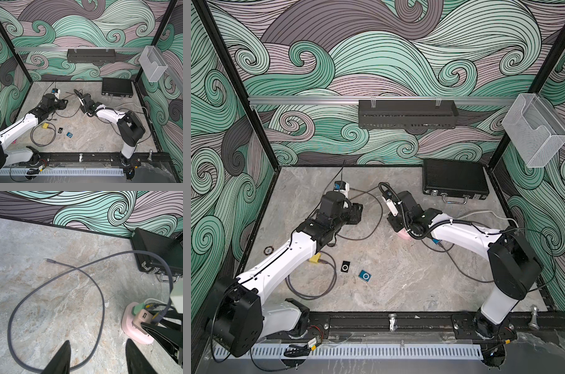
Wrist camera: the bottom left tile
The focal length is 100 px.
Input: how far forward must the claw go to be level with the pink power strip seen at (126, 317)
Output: Close to 6.5in.
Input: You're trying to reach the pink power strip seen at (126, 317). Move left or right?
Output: Right for the pink power strip seen at (126, 317).
